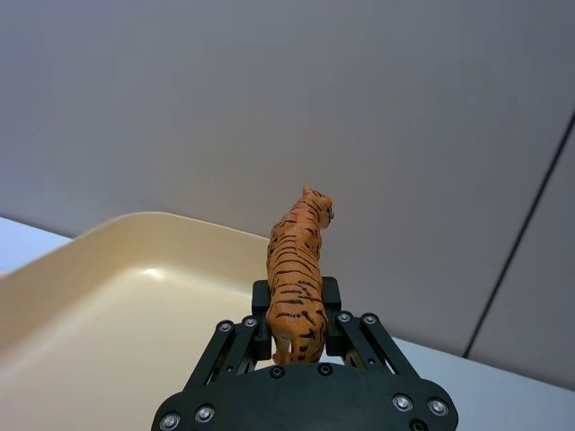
### Given the spot at [52, 254] and the orange striped tiger toy @ [298, 260], return the one closer to the camera.
Should be the orange striped tiger toy @ [298, 260].

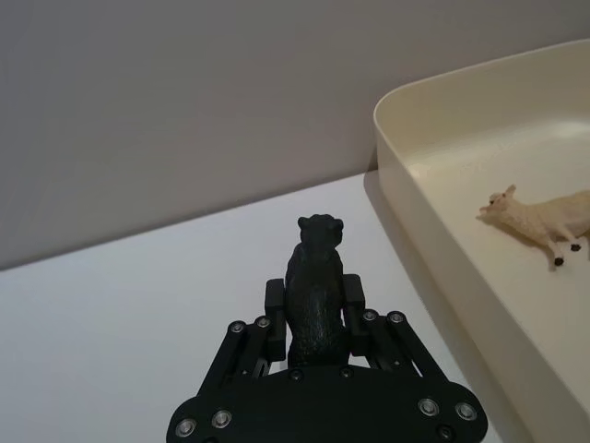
### Given the spot at [233, 185] and the solid black animal figurine @ [316, 296], return the one closer to the camera.
Should be the solid black animal figurine @ [316, 296].

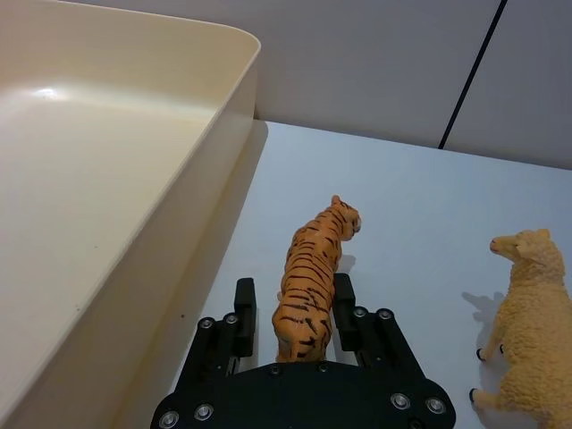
### Given the spot at [55, 269] and the cream sheep figurine @ [523, 313], return the one closer to the camera.
Should be the cream sheep figurine @ [523, 313].

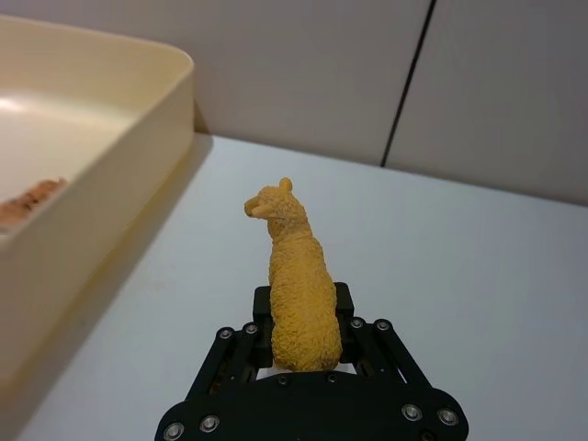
### Given the spot at [50, 105] and the box wall @ [93, 211], return the one closer to the camera.
Should be the box wall @ [93, 211].

